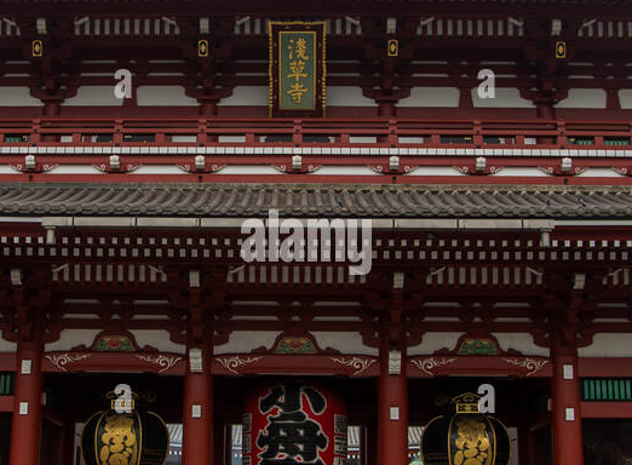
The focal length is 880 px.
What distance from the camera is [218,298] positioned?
15.0 m

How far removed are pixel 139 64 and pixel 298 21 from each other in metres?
3.28

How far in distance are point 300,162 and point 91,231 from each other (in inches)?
175

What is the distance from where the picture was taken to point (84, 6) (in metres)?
16.6

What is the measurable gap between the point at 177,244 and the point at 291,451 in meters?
4.08

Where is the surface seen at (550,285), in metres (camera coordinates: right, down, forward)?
(3.96, 0.91, 14.93)

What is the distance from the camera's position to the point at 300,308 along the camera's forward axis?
614 inches

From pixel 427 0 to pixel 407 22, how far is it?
72 cm

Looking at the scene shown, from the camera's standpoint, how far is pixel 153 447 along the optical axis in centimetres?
1548

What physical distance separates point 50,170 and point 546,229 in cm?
899

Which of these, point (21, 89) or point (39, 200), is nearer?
point (39, 200)

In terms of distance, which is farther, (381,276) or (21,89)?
(21,89)

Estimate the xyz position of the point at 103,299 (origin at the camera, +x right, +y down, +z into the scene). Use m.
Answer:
(-3.76, 1.20, 15.50)

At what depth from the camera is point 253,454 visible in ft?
48.3

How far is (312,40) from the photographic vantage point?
1690 cm

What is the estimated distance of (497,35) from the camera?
17.1 metres

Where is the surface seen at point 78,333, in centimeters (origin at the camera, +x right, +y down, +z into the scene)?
(-421, 180, 1545)

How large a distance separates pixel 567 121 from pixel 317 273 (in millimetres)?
5794

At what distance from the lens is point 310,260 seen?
13.8 meters

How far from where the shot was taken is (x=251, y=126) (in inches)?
659
